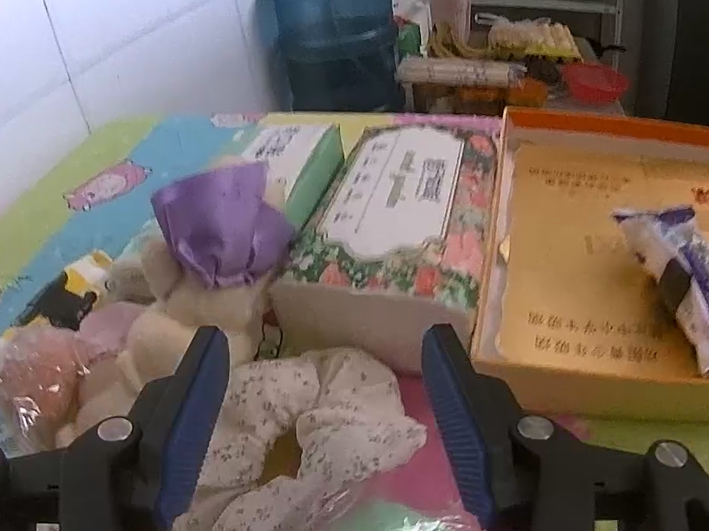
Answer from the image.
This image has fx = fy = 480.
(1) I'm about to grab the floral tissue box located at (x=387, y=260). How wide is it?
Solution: about 0.079 m
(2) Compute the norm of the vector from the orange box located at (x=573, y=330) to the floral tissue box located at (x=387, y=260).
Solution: about 0.103 m
